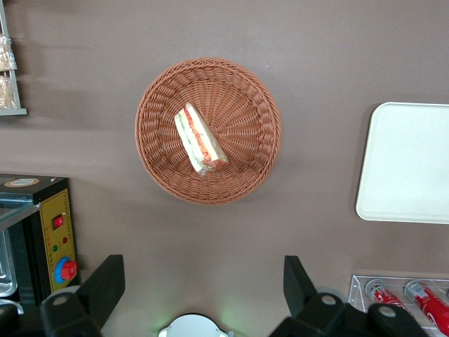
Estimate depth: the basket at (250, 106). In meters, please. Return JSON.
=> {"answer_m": 0.562}
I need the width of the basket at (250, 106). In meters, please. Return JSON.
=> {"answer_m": 0.292}
